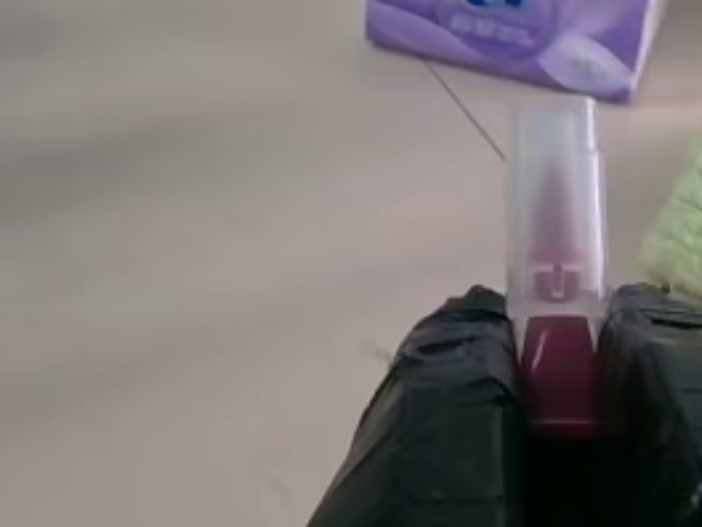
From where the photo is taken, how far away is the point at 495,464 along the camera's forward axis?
0.07 m

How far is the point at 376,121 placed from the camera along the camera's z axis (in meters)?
0.41

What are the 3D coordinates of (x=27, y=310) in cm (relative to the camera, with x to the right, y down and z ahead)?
(-9.9, 1.4, 33.2)

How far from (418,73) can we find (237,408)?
19.3 cm

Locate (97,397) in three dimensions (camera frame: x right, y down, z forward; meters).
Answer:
(-0.071, 0.038, 0.304)

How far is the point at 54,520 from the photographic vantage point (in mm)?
273

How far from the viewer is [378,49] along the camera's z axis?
0.45 m

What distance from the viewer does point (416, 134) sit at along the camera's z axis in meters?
0.40

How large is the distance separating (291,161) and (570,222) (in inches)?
12.00

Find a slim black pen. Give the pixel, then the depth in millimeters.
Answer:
[557,200], 93 millimeters

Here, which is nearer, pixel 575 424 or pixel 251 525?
pixel 575 424

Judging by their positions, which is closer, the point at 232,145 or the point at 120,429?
the point at 120,429

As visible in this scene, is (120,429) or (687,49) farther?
(687,49)

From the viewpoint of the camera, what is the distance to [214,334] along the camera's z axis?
0.32 m

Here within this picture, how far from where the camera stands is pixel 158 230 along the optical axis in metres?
0.36

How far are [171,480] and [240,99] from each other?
188 millimetres

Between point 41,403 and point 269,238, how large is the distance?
9.4 cm

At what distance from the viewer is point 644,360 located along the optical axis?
0.243 ft
